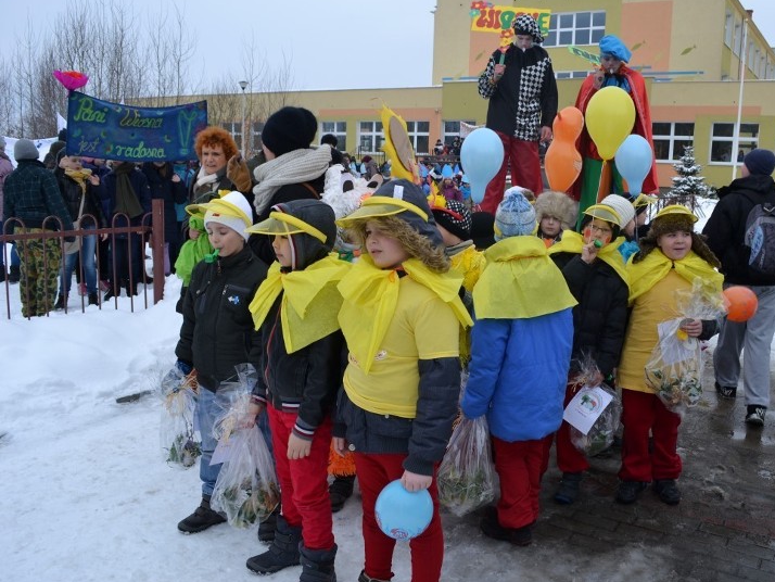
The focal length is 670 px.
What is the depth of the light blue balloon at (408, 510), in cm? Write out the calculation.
Opposite edges: (399, 479), (398, 541)
Real size ≈ 24.1 cm
Size in the image = √((399 - 398)² + (541 - 479)²) = 62 px
Distance from the camera = focal length · real size / size in the image = 670 · 24.1 / 62 = 260.4 cm
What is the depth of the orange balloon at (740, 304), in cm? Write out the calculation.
Opposite edges: (739, 285), (739, 322)
Real size ≈ 23.6 cm
Size in the image = 322 - 285 = 37 px
Distance from the camera = focal length · real size / size in the image = 670 · 23.6 / 37 = 427.4 cm
